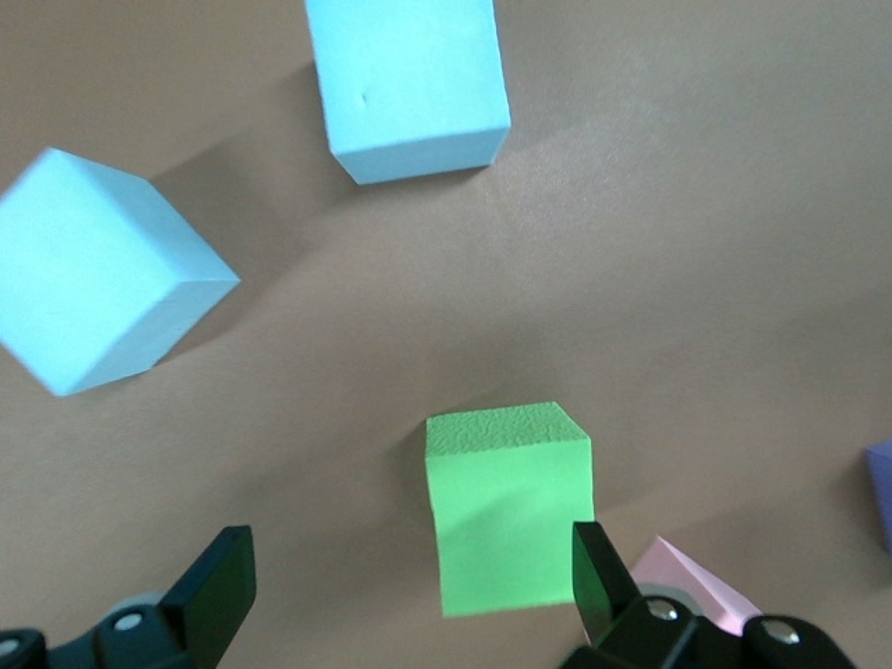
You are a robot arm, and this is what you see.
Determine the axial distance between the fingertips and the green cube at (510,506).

0.029 m

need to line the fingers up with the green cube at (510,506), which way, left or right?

right

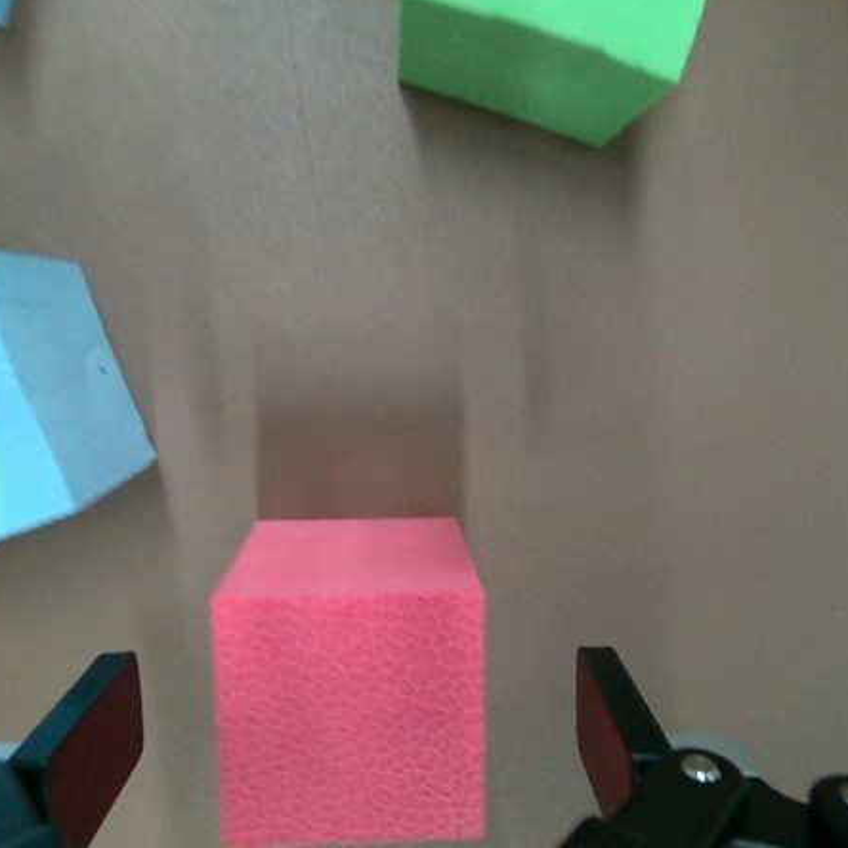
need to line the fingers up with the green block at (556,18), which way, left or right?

right

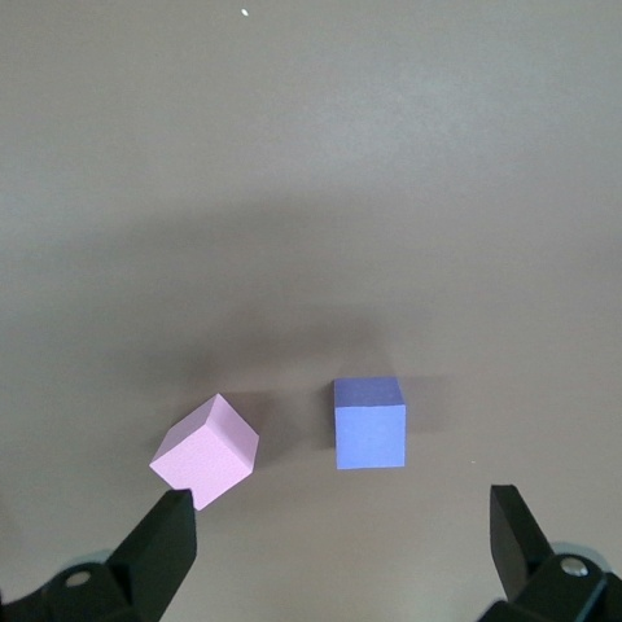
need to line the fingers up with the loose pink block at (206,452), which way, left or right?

left

